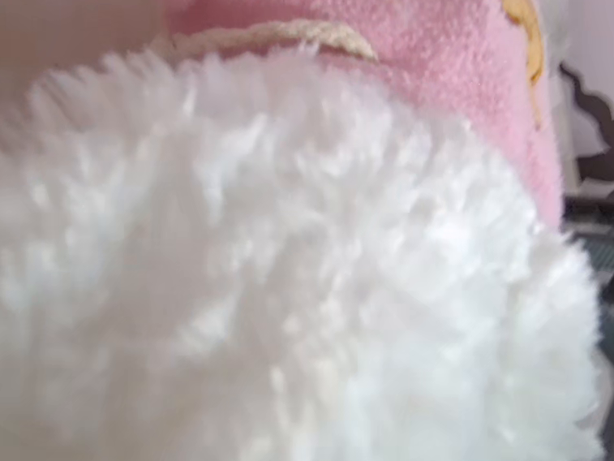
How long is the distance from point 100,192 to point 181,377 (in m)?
0.02

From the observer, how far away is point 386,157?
6.8 cm

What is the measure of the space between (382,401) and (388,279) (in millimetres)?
12

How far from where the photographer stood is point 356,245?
0.203 ft

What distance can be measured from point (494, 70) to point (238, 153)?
0.07m

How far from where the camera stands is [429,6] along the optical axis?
0.11 m

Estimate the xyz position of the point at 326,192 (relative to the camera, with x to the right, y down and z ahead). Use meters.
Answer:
(0.002, -0.004, 0.062)

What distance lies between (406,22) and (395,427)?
0.08 metres

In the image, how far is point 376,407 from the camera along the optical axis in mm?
59

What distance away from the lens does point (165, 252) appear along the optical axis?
56 mm

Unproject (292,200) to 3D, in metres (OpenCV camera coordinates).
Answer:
(-0.002, -0.003, 0.061)

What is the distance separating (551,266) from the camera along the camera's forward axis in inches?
3.49

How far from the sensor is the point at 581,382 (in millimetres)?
94

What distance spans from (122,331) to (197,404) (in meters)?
0.01

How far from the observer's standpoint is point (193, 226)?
0.06 meters

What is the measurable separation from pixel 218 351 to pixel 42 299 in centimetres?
1.9

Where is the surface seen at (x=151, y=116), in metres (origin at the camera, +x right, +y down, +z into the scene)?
(-0.018, -0.012, 0.060)

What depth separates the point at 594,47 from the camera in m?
0.64
